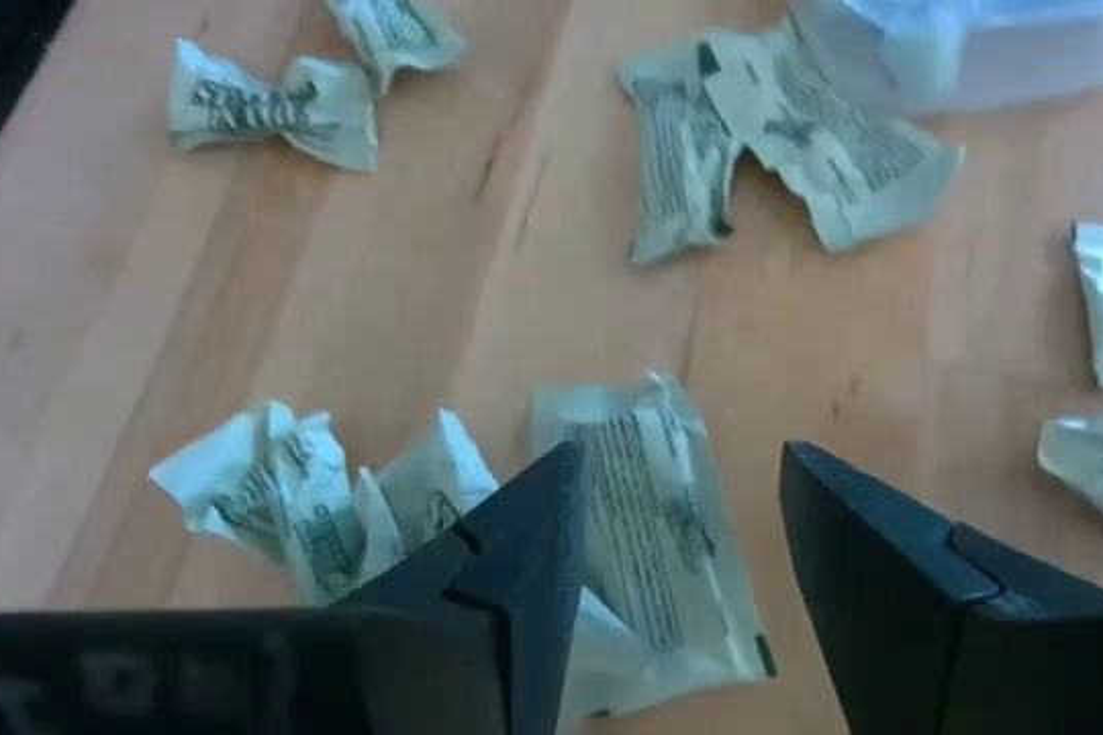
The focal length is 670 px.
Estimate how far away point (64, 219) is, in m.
0.162
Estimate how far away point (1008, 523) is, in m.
0.118
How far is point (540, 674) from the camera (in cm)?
7.4
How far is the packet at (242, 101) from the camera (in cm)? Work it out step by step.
Actual size ≈ 5.0 cm
Edge pixels: (170, 93), (375, 117)
Apparent size = √((375 − 170)² + (117 − 93)²) = 206 px
Distance = focal length × actual size / apparent size = 670 × 5.0 / 206 = 16.3 cm
